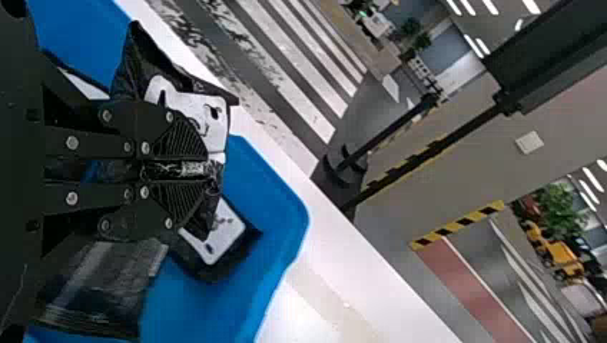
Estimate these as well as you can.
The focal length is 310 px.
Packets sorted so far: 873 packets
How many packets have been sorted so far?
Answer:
So far, 873 packets have been sorted.
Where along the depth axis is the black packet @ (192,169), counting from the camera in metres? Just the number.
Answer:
0.18
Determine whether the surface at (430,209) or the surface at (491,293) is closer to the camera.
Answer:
surface at (430,209)
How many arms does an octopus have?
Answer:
Eight arms
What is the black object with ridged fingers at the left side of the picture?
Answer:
It is a robotic or hand-held gripper.
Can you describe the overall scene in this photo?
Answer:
A black gripper reaches over a blue container holding dark packets with white patches, set on a white surface. Behind it is a large indoor space with striped floor markings, yellow and black hazard tape and some green plants. The view is tilted, so the room appears to lean sideways.
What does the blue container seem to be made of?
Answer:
Smooth plastic
